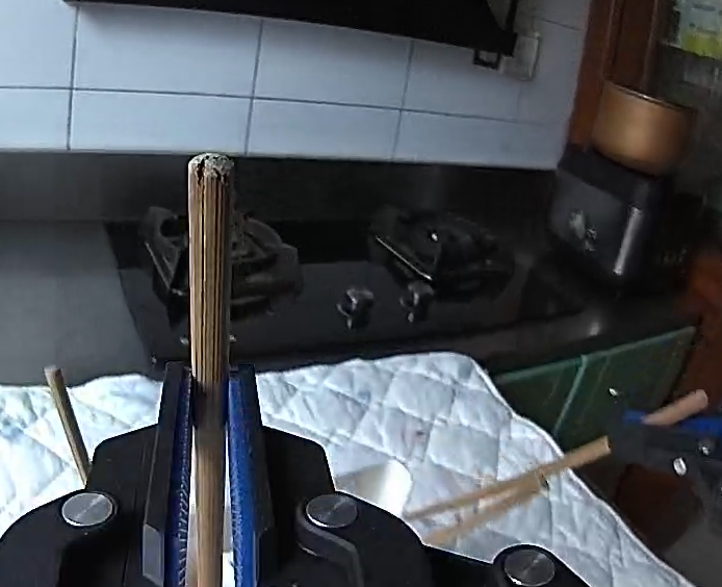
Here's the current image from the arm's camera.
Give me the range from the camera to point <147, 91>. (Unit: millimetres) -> Roughly 1017 millimetres.
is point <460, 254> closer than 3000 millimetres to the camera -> Yes.
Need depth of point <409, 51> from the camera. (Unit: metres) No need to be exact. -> That's 1.23 metres.
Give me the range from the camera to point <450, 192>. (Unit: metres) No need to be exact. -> Close to 1.41 metres.
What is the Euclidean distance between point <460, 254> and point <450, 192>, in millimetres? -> It's about 340 millimetres.
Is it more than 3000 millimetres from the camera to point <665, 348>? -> No.
